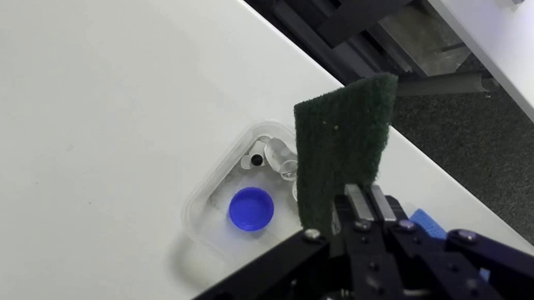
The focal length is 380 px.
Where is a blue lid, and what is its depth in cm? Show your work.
Location: (251, 205)
Opposite edges: (229, 209), (273, 209)
Apparent size = 273 - 229 = 44 px
True size ≈ 3.8 cm
Distance from the camera = focal length * true size / apparent size = 380 * 3.8 / 44 = 32.8 cm
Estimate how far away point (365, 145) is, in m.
0.161
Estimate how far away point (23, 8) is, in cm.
28.8
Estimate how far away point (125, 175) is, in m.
0.320
